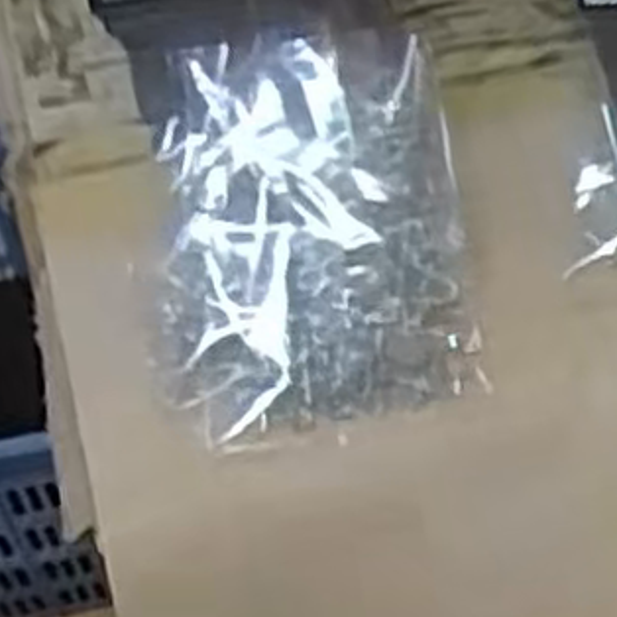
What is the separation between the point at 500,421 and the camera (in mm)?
469

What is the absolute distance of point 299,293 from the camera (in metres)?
0.49

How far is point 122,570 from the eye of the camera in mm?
439

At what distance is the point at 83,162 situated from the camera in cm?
58.1

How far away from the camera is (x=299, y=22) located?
0.54 meters

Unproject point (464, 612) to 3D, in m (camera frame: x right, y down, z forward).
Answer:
(0.046, 0.090, 0.418)

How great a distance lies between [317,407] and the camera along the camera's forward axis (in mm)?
473

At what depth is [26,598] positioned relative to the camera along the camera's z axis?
1.19 m

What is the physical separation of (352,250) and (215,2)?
0.12 m

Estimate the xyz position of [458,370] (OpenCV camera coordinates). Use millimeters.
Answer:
(51, 21, 477)

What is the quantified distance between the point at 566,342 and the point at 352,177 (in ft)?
0.31

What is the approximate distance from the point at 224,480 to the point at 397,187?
12.4cm

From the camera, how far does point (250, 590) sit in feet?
1.40

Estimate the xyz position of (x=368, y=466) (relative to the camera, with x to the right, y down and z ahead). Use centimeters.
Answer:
(1.9, 5.1, 45.9)

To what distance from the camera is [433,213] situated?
50.7 centimetres
